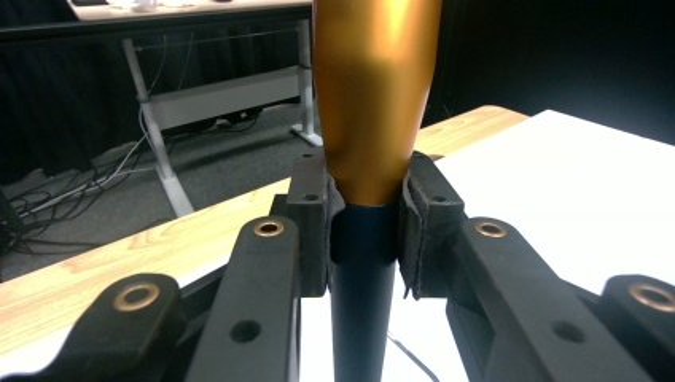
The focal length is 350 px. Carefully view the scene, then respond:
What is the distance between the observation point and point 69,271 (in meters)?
0.295

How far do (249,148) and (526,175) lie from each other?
5.513 ft

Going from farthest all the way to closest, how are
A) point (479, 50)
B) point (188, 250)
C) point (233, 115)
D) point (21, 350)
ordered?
point (233, 115), point (479, 50), point (188, 250), point (21, 350)

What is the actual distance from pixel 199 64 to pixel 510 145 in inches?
58.96

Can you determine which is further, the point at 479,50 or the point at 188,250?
the point at 479,50

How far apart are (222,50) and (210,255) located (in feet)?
5.053

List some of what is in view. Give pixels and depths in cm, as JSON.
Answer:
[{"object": "copper-headed utensil", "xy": [374, 104], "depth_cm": 7.7}]

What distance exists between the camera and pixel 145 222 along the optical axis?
141.5 cm

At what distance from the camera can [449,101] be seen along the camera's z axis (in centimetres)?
147.9

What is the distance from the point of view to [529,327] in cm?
5.0

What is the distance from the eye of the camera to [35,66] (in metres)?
1.419

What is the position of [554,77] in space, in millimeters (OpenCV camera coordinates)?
(666, -350, 1050)

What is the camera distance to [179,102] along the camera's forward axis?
1524 millimetres

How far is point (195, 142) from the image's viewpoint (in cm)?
195.5

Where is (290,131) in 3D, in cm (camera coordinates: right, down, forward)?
(-27.6, -35.3, 203.6)

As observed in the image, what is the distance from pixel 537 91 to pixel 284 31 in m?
1.199

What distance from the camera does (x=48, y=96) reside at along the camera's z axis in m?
1.481

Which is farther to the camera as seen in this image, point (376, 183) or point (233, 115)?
point (233, 115)
